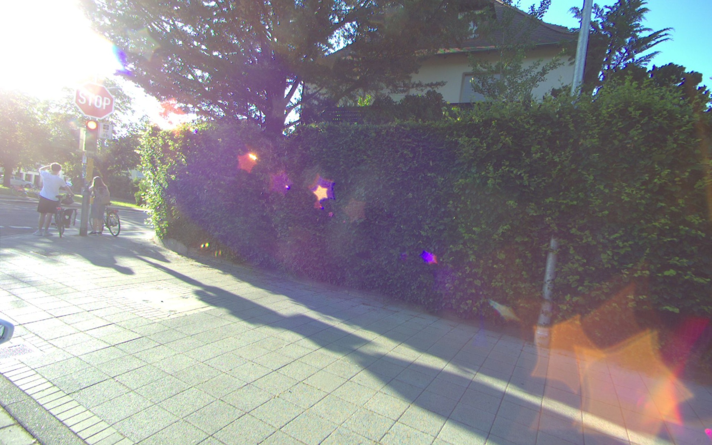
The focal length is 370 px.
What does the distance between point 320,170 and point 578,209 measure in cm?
395

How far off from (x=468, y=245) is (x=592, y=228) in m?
1.52

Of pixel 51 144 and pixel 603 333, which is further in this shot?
pixel 51 144

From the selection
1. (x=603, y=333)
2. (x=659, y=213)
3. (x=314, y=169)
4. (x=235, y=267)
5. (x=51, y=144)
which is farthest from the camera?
(x=51, y=144)

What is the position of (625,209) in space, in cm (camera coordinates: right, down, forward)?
(315, -26, 431)

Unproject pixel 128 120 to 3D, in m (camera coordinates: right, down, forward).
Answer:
(-19.68, -9.28, 31.45)

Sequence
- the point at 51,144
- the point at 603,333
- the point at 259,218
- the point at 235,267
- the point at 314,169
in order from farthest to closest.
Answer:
the point at 51,144 → the point at 235,267 → the point at 259,218 → the point at 314,169 → the point at 603,333

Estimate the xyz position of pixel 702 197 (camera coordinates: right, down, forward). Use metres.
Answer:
(3.81, -0.37, 4.04)

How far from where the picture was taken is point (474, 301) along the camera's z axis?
17.5 feet

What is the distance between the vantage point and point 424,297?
18.7 ft

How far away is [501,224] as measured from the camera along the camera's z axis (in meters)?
5.07

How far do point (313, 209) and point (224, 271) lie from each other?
2338mm

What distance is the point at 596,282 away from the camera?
450cm

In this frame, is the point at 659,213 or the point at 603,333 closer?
the point at 659,213

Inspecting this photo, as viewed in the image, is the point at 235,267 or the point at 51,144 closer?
the point at 235,267

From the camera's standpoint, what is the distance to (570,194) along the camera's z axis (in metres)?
4.59

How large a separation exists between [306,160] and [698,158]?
534 centimetres

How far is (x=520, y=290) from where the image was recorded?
4919 millimetres

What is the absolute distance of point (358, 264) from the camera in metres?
6.30

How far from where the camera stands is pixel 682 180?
159 inches

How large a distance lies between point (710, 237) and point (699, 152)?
906mm

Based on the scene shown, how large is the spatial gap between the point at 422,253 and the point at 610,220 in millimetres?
2446

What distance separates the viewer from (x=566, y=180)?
4.64 m
